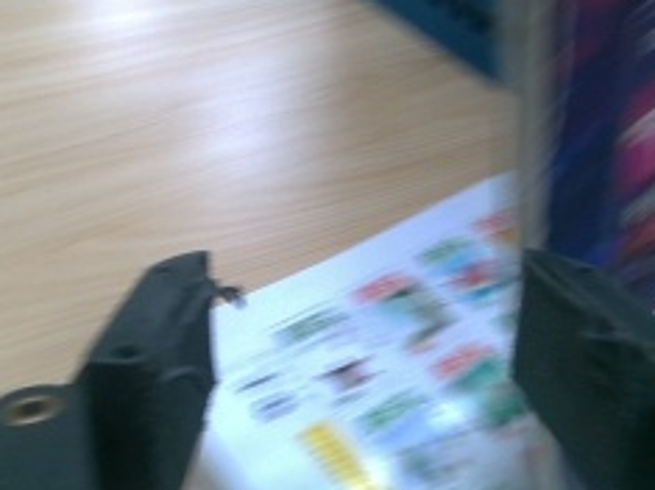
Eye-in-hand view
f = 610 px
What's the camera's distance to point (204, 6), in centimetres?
38.1 centimetres

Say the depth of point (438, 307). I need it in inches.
8.3 inches

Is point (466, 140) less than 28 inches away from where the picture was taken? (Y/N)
Y

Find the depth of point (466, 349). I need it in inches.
7.8 inches

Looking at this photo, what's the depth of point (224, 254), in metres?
0.235 metres

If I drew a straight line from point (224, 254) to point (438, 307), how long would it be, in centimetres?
8.4 centimetres

